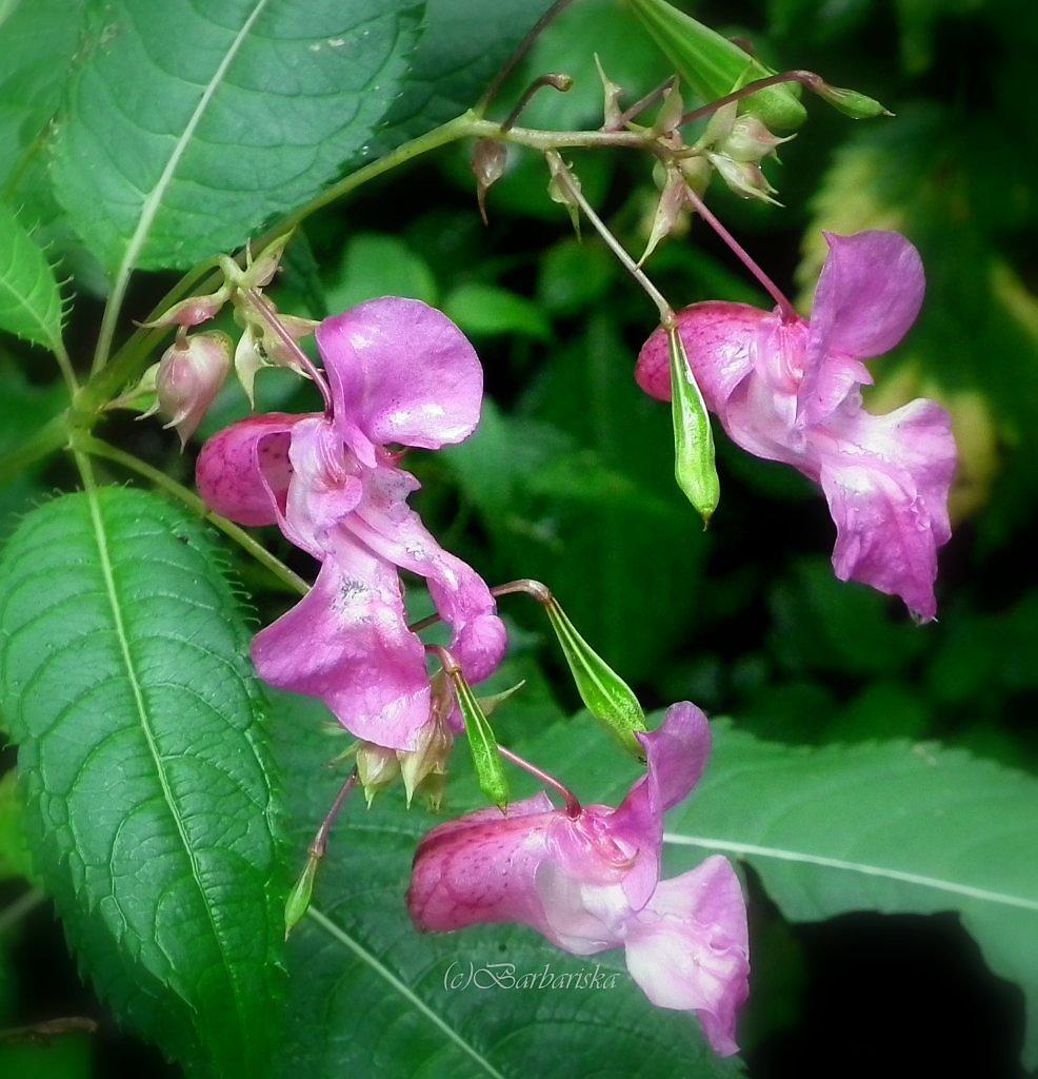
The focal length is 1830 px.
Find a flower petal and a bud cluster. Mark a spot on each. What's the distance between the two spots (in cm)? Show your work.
Flower petal: pixel (892, 497), depth ≈ 15.6 cm
Bud cluster: pixel (218, 349), depth ≈ 15.1 cm
Offset in the image plane ≈ 5.8 cm
Depth offset = 15.6 − 15.1 = 0.5 cm
Straight-line distance = √(offset in the image plane² + depth offset²) = √(5.8² + 0.5²) = 5.8 cm
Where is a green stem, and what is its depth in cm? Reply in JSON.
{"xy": [335, 192], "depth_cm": 16.0}
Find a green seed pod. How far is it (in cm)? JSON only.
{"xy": [692, 432], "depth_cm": 14.7}
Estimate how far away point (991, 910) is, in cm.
20.4
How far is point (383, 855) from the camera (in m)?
0.196
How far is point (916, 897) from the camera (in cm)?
20.6
